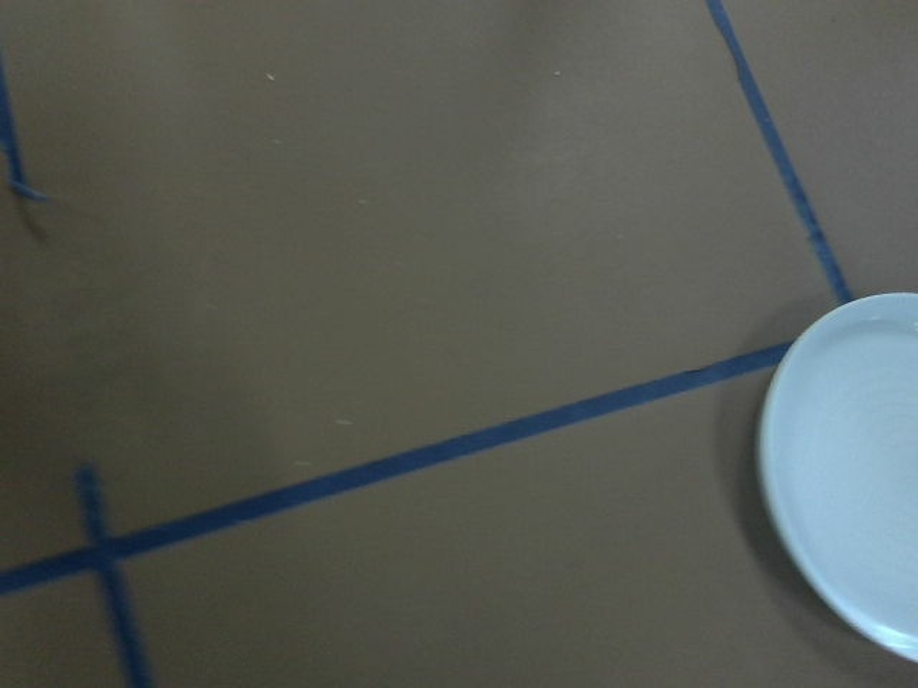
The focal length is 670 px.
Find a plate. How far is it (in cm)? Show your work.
Position in the image: (839, 414)
Edge pixels: (838, 308), (838, 614)
Size in the image = 614 - 308 = 306 px
Actual size ≈ 15.2 cm
Distance = focal length * actual size / size in the image = 670 * 15.2 / 306 = 33.3 cm
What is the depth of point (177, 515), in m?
0.297
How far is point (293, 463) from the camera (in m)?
0.309
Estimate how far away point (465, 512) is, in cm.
31.4
